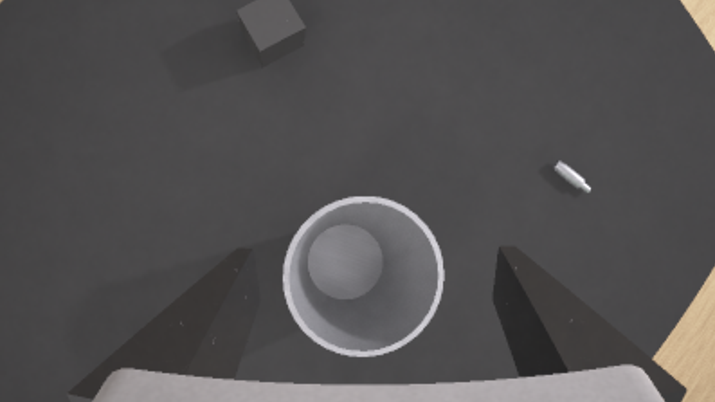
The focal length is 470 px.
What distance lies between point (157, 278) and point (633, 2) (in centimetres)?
47.5

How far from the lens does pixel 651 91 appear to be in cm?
36.7

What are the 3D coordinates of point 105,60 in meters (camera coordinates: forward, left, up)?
(0.302, 0.187, 0.101)

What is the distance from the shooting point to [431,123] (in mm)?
335

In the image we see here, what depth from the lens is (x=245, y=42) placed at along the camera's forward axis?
318 mm

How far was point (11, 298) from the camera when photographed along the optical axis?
11.23 inches

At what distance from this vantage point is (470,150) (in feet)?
1.110

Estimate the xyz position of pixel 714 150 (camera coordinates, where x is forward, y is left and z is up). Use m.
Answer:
(0.378, -0.359, 0.047)

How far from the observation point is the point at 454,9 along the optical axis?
34.1cm

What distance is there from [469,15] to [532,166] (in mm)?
129

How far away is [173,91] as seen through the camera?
30.9cm

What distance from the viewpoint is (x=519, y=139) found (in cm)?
34.4

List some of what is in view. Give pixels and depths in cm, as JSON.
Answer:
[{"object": "block", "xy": [272, 27], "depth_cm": 28.7}, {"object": "plug", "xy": [571, 175], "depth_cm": 34.0}, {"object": "cup", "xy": [362, 276], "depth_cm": 32.0}]
